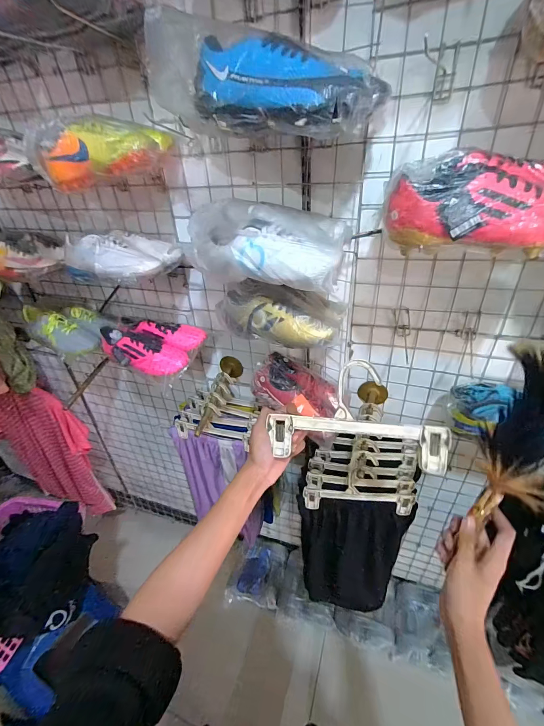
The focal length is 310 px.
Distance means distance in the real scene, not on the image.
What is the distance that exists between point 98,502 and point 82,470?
182 millimetres

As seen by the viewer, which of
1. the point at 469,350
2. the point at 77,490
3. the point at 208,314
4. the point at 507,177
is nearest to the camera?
the point at 507,177

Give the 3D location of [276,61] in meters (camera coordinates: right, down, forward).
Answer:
(0.006, -0.383, 0.395)

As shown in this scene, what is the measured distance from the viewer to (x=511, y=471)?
0.383m

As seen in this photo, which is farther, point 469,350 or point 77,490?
point 77,490

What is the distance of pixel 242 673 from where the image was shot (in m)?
1.129

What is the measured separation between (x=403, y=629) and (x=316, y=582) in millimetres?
579

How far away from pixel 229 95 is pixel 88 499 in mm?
1532

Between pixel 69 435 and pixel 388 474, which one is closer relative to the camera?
pixel 388 474

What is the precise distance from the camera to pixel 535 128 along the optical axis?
0.470 m

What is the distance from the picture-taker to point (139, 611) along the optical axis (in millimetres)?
339

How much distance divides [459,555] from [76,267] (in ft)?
2.880

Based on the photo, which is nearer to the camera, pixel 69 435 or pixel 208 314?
pixel 208 314

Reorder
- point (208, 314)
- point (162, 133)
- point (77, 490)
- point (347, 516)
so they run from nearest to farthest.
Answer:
point (162, 133), point (347, 516), point (208, 314), point (77, 490)

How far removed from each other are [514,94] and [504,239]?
0.252 metres

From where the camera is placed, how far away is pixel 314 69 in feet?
1.273

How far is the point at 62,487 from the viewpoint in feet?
4.684

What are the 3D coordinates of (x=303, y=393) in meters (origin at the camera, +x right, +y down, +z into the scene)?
(0.071, 0.068, 0.698)

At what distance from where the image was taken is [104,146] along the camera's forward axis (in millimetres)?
526

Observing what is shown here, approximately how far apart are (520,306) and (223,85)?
639mm

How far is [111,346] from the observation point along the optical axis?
0.796 metres

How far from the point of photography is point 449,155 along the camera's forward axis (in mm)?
414

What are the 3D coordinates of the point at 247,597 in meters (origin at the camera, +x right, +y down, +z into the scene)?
(-0.099, 0.938, 1.240)
